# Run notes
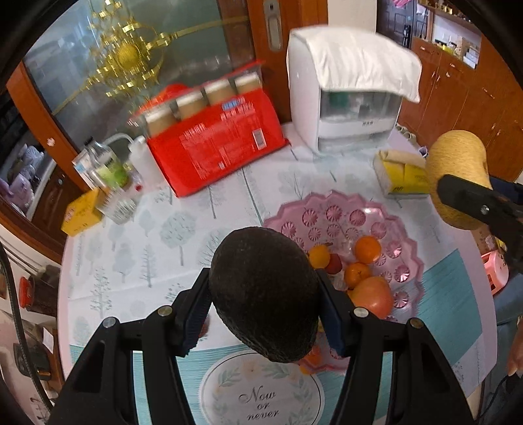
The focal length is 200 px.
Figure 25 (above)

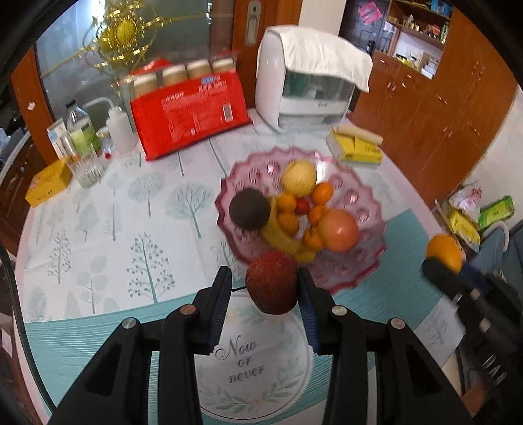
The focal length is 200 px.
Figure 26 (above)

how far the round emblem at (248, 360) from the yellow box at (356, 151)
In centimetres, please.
48.7 cm.
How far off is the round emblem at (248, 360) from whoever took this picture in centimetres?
22.8 cm.
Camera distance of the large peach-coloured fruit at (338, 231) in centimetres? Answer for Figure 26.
27.6 cm.
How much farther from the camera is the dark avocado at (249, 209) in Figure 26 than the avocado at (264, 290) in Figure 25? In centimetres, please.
17.8 cm.
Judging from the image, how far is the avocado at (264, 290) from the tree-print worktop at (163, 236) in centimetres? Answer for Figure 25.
38.2 cm.
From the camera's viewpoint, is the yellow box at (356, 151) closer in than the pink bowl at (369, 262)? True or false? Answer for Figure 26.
False.
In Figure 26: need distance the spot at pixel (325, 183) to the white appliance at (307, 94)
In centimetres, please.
26.7 cm.
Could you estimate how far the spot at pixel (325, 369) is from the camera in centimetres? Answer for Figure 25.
19.0 cm.
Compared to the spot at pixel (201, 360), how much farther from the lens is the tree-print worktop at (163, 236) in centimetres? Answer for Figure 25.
12.9 cm.
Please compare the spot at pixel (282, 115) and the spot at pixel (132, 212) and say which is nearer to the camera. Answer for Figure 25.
The spot at pixel (132, 212).
